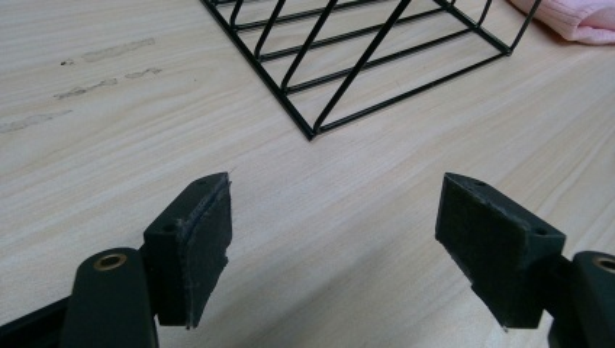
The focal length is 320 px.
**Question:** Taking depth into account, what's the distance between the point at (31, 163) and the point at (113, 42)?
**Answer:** 3.4 inches

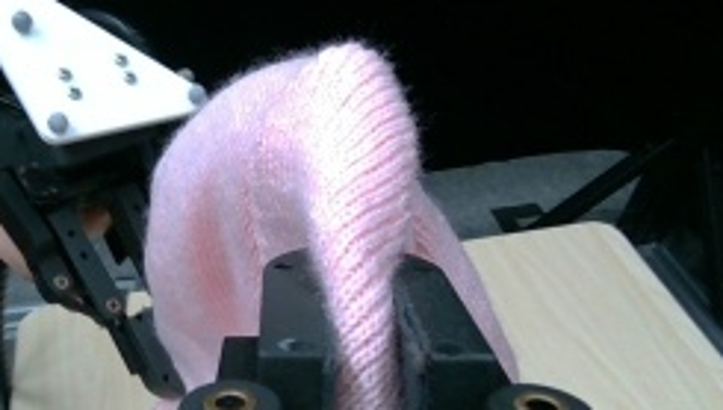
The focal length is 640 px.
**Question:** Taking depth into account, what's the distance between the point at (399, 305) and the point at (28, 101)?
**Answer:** 6.4 inches

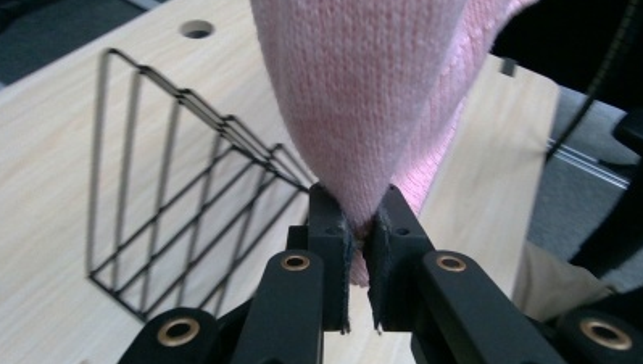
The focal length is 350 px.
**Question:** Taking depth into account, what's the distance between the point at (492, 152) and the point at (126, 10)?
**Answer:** 74.1 inches

